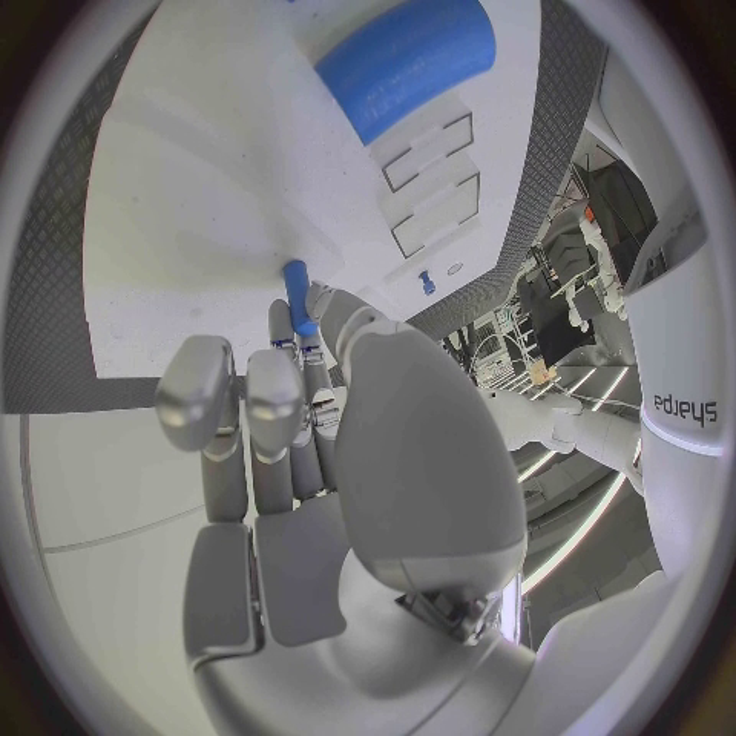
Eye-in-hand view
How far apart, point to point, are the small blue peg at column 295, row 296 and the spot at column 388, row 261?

Approximately 9.7 centimetres

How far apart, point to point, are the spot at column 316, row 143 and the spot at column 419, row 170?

Approximately 6.4 centimetres

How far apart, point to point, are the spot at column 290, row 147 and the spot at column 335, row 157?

Approximately 2.4 centimetres

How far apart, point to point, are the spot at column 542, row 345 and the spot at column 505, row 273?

Approximately 227.7 centimetres

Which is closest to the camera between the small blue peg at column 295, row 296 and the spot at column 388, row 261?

The small blue peg at column 295, row 296

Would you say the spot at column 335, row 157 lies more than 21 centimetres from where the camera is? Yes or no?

No

